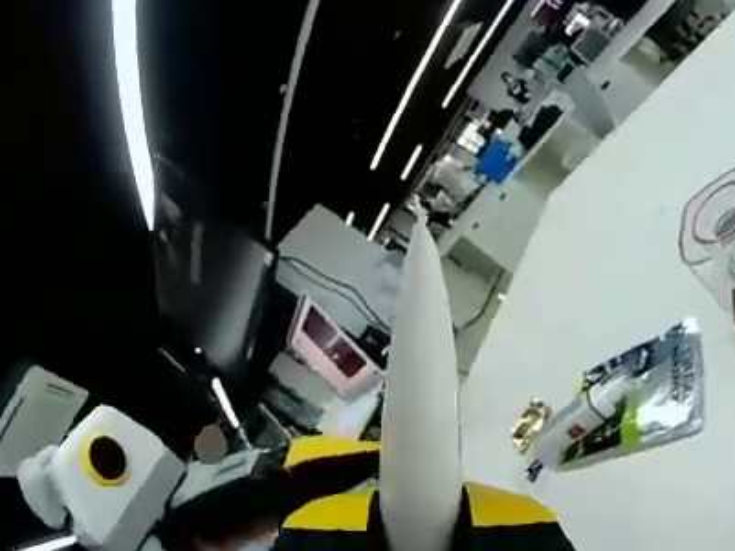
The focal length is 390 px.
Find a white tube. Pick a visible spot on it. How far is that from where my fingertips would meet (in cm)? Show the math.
Where the fingertips would meet: at (452, 477), depth ≈ 12.8 cm
White tube: at (418, 429), depth ≈ 8.8 cm
Forward = object depth - fingertip depth = 8.8 - 12.8 = -4.0 cm
Right of the fingertips ≈ -1.2 cm
Down from the fingertips ≈ -3.0 cm
Straight-line distance = √(forward² + right² + down²) = √((-4.0)² + (-1.2)² + (-3.0)²) = 5.1 cm
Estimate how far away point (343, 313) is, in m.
4.61
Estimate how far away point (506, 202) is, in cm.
267.4
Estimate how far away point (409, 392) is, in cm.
9.1
